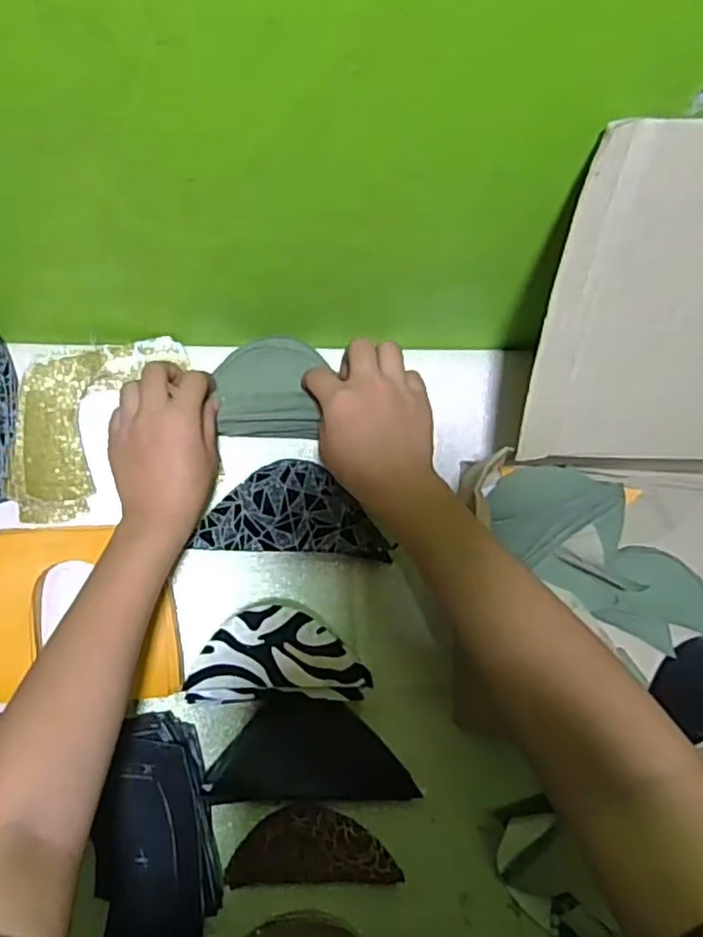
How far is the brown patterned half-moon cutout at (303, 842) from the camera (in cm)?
47.9
